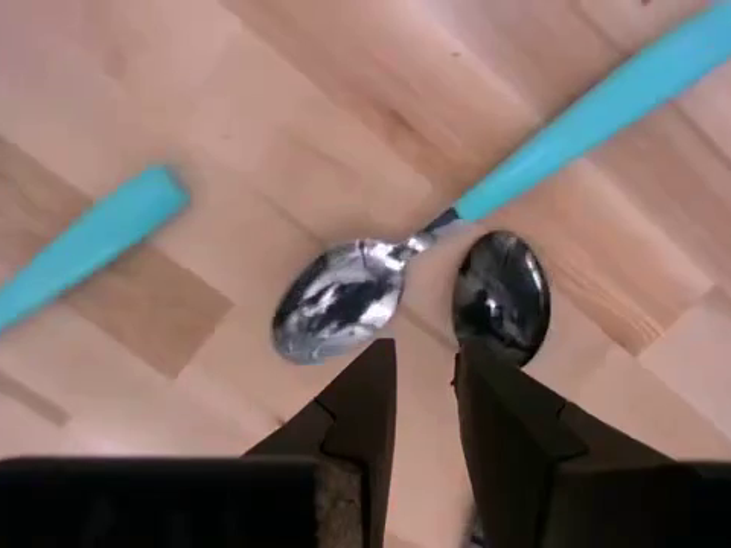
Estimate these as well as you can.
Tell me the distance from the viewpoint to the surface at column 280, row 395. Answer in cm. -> 21.4 cm
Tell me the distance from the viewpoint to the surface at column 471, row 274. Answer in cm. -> 19.0 cm
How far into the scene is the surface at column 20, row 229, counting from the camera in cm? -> 19.5 cm
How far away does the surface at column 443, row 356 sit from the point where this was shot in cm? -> 20.7 cm
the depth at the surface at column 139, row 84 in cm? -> 17.9 cm
